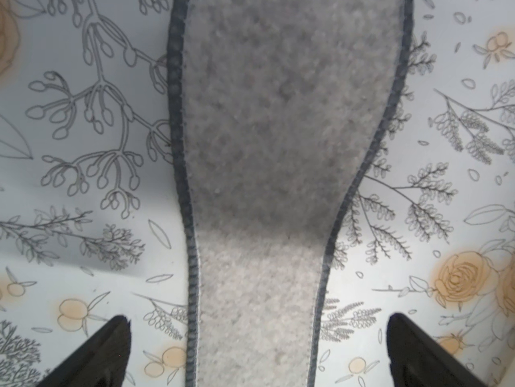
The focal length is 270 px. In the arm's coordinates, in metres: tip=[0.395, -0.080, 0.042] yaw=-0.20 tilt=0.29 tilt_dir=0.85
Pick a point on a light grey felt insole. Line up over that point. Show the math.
Light grey felt insole: at (295, 28)
Where the gripper would land: (248, 291)
Gap right in the picture ≈ 0.017 m
Gap up in the picture ≈ 0.095 m
Picture right, in the arm's axes = (cos(yaw), sin(yaw)) = (cos(-0.20), sin(-0.20)) = (0.980, -0.199)
Picture up, in the arm's axes = (-sin(yaw), cos(yaw)) = (0.199, 0.980)
Move = gap right · picture right + gap up · picture up = 0.017 · (0.980, -0.199) + 0.095 · (0.199, 0.980) = (0.036, 0.090) m
Target = tip + move = (0.395, -0.080) + (0.036, 0.090) = (0.431, 0.010) m
Length of the move = √(0.036² + 0.090²) = 0.097 m
Lined up already (within 0.02 m)? 0.097 ≥ 0.02, so no
